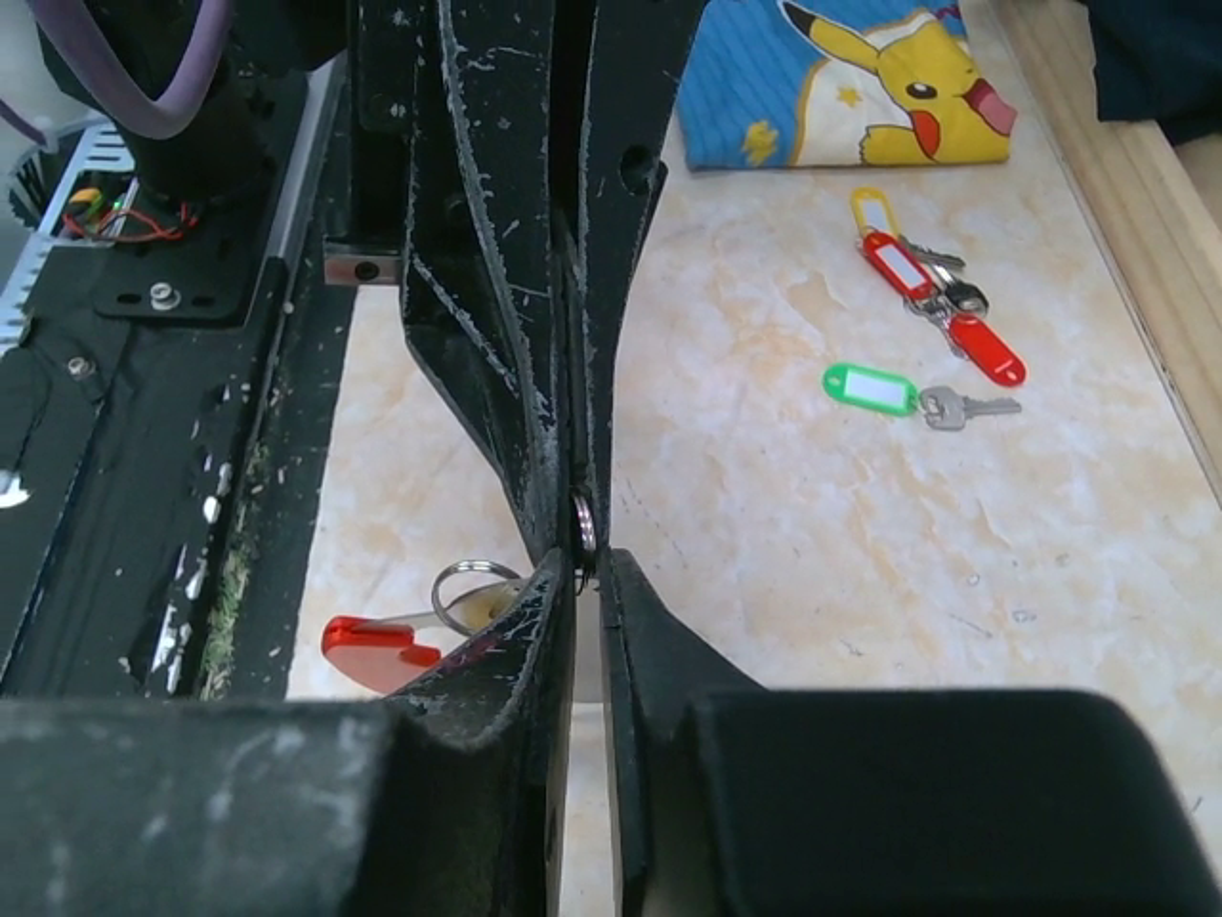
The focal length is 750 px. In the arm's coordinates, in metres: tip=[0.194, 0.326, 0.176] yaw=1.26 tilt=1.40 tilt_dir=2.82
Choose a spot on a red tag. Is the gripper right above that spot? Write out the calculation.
Red tag: at (969, 333)
Where the gripper would land: (557, 727)
Error right in the picture ≈ 0.210 m
Error up in the picture ≈ 0.201 m
Picture right, in the arm's axes = (cos(yaw), sin(yaw)) = (cos(1.26), sin(1.26)) = (0.306, 0.952)
Picture up, in the arm's axes = (-sin(yaw), cos(yaw)) = (-0.952, 0.306)
Move = error right · picture right + error up · picture up = 0.210 · (0.306, 0.952) + 0.201 · (-0.952, 0.306) = (-0.127, 0.261) m
Target = tip + move = (0.194, 0.326) + (-0.127, 0.261) = (0.067, 0.587) m
Distance to move = √((-0.127)² + 0.261²) = 0.290 m
Lined up (within 0.02 m)? 0.290 ≥ 0.02, so no
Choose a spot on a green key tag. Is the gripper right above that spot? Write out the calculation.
Green key tag: at (860, 386)
Where the gripper would land: (557, 727)
Error right in the picture ≈ 0.145 m
Error up in the picture ≈ 0.165 m
Picture right, in the arm's axes = (cos(yaw), sin(yaw)) = (cos(1.26), sin(1.26)) = (0.306, 0.952)
Picture up, in the arm's axes = (-sin(yaw), cos(yaw)) = (-0.952, 0.306)
Move = error right · picture right + error up · picture up = 0.145 · (0.306, 0.952) + 0.165 · (-0.952, 0.306) = (-0.113, 0.189) m
Target = tip + move = (0.194, 0.326) + (-0.113, 0.189) = (0.081, 0.515) m
Distance to move = √((-0.113)² + 0.189²) = 0.220 m
Lined up (within 0.02 m)? 0.220 ≥ 0.02, so no
